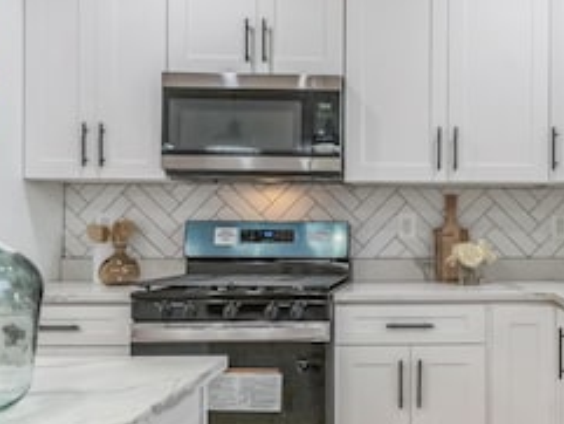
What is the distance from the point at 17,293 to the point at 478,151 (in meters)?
2.32

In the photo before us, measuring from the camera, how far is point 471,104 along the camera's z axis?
10.2ft

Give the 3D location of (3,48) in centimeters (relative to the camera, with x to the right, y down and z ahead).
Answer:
(-109, -67, 334)

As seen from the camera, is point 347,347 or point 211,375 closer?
point 211,375

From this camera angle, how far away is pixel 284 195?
139 inches

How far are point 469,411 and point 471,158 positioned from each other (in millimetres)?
1101

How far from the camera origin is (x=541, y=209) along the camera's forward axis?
3.34m

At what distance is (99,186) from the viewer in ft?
12.3

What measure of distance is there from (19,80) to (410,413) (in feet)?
7.17

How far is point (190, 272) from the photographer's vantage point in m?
3.56

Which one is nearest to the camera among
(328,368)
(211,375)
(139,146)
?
(211,375)

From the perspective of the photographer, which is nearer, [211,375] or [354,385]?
[211,375]

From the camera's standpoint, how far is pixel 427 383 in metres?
2.84

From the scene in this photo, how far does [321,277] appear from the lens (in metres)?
3.32

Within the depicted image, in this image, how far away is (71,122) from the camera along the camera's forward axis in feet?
11.3

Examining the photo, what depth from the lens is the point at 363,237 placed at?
3.49 metres

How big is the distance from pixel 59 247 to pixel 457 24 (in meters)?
2.15

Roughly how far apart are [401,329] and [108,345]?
1152mm

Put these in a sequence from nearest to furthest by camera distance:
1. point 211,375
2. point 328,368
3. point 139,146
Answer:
point 211,375 < point 328,368 < point 139,146

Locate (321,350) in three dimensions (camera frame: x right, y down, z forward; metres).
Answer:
(0.17, 0.54, 2.84)

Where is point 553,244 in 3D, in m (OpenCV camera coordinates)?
(1.33, 0.16, 3.32)

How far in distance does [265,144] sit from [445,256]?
97 cm

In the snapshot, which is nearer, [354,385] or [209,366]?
[209,366]
